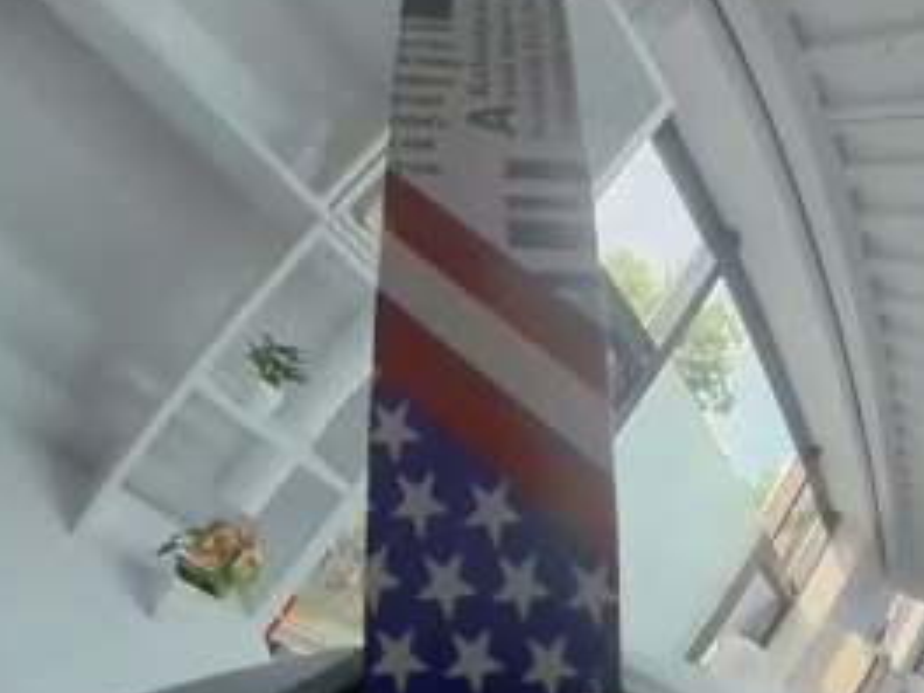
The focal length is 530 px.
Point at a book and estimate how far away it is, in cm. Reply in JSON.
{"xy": [484, 551], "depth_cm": 8.6}
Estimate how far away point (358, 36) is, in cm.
77.2
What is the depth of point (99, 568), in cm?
53.1
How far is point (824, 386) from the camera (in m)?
2.492
